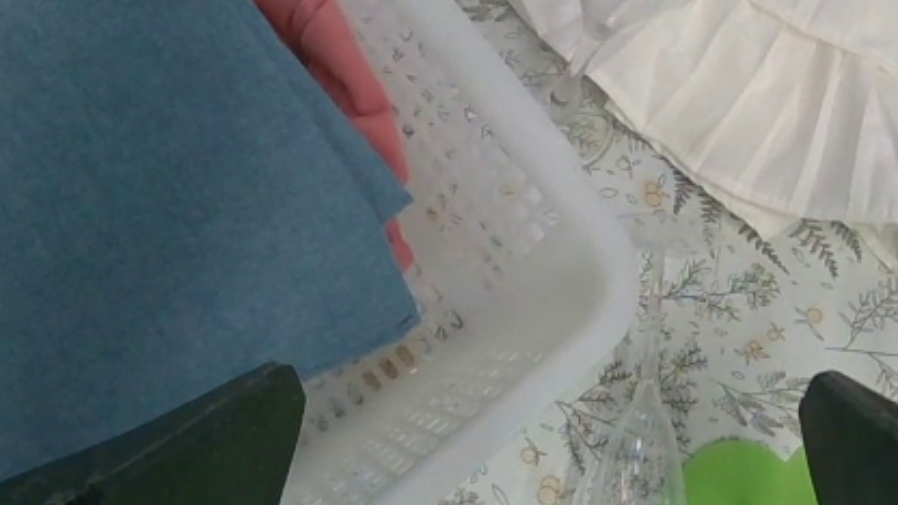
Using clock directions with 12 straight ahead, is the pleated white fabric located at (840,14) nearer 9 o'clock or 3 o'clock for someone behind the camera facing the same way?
3 o'clock

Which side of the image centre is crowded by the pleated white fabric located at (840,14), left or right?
right

